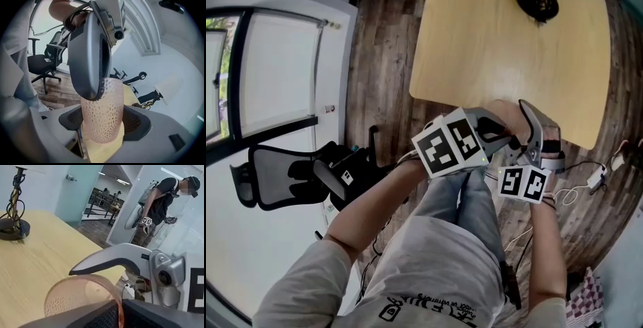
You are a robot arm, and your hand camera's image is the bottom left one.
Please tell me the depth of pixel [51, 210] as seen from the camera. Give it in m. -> 1.70 m
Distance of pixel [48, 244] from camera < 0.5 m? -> yes
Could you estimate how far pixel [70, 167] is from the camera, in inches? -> 58 in
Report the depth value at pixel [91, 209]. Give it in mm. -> 3227 mm
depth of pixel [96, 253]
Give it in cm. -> 13 cm
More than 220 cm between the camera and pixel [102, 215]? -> yes
